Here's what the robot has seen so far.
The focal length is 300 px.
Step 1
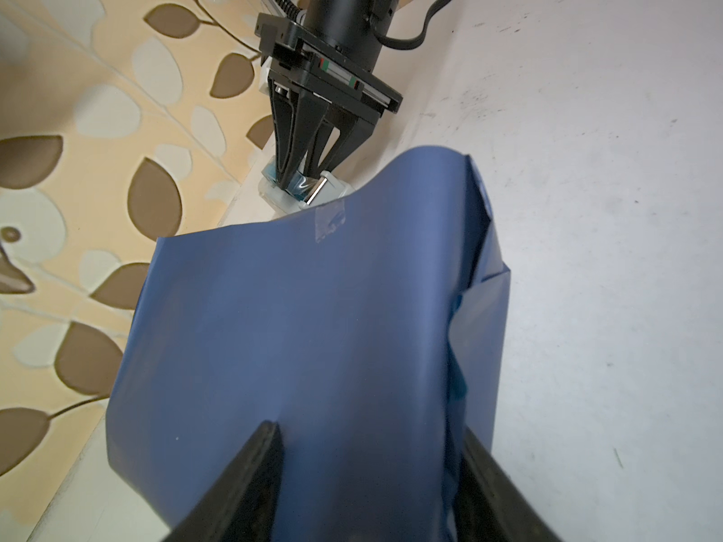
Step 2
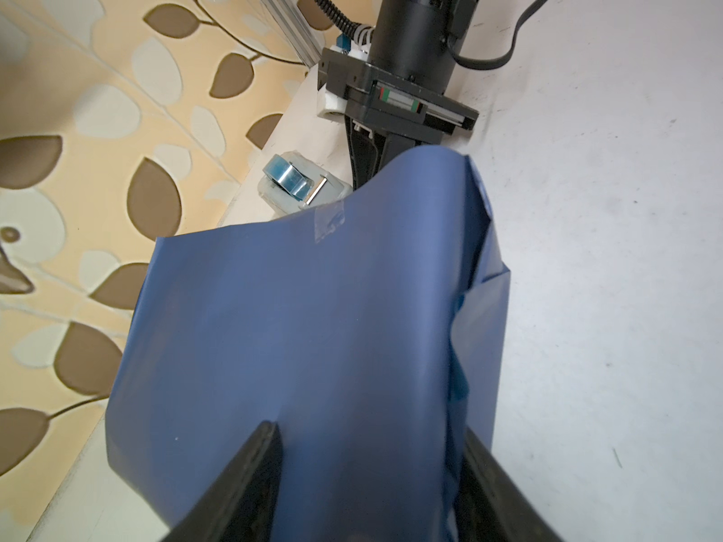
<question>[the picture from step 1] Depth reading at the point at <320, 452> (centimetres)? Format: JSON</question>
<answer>{"result_cm": 9.1}</answer>
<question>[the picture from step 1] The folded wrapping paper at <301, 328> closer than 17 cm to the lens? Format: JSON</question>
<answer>{"result": true}</answer>
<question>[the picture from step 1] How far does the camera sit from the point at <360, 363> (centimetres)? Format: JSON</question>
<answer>{"result_cm": 9.4}</answer>
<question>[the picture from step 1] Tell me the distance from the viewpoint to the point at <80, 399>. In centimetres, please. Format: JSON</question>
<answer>{"result_cm": 40.5}</answer>
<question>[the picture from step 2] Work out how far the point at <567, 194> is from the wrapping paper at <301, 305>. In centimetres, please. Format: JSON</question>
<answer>{"result_cm": 14.9}</answer>
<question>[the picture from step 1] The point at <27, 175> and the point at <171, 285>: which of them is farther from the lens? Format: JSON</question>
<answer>{"result": "point at <27, 175>"}</answer>
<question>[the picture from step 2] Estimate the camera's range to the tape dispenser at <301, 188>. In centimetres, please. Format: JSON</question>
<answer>{"result_cm": 27.5}</answer>
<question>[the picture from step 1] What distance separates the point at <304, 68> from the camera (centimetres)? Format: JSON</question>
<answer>{"result_cm": 20.9}</answer>
